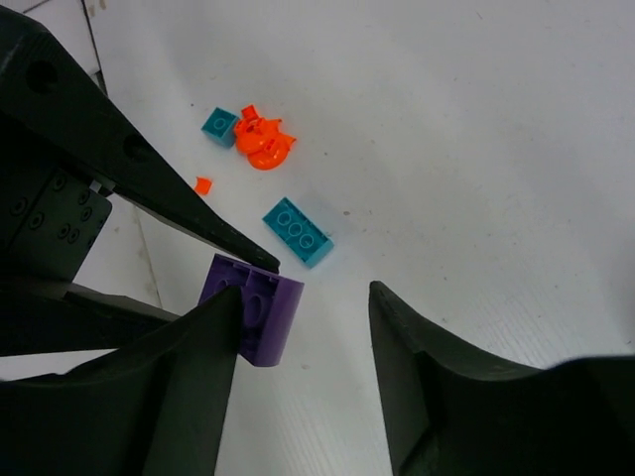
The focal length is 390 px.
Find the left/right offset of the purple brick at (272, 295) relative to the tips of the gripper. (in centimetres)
left 1.2 cm

